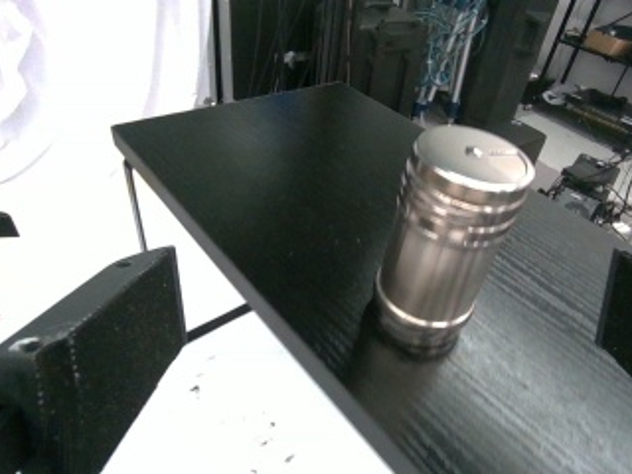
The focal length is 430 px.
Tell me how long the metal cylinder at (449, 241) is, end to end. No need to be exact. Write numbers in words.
nine centimetres

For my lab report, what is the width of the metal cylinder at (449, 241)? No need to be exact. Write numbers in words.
four centimetres

